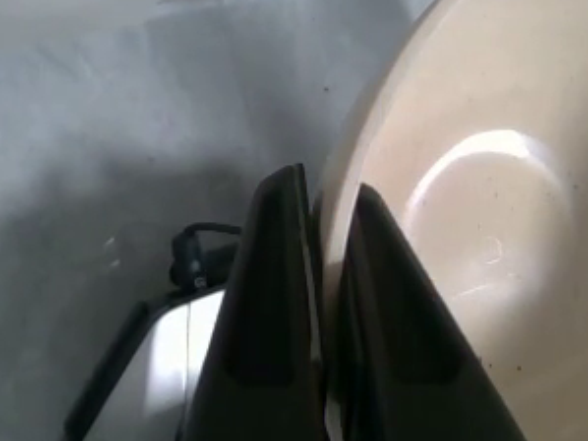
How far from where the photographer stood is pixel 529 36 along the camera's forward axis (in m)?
0.141

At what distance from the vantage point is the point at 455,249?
16.3 centimetres

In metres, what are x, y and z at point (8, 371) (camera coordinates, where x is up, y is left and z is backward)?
(-0.165, 0.313, -0.688)

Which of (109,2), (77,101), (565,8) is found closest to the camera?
(565,8)

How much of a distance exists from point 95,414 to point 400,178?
16.06 inches

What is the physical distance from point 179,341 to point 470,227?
1.230 feet

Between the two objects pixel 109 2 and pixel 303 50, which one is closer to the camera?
pixel 109 2

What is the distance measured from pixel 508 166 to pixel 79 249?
61.4 centimetres

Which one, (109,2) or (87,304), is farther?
(87,304)

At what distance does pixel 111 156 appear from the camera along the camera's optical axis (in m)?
0.706

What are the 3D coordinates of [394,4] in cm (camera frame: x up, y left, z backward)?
(27.8, -12.9, -83.2)

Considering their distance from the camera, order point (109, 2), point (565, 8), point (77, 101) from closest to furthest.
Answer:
point (565, 8) → point (109, 2) → point (77, 101)

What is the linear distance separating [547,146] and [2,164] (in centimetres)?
62.0

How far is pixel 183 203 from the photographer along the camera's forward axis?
2.443ft

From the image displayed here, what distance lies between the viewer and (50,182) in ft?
2.239

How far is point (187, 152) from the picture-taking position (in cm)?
74.2

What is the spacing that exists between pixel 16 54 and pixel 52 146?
0.332 ft

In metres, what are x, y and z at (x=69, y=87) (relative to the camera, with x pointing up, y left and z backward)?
(0.143, 0.242, -0.683)

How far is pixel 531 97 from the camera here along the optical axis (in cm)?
15.6

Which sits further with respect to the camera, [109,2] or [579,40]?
[109,2]

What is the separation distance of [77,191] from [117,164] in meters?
0.053

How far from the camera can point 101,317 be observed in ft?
2.363

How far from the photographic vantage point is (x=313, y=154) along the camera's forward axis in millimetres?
805
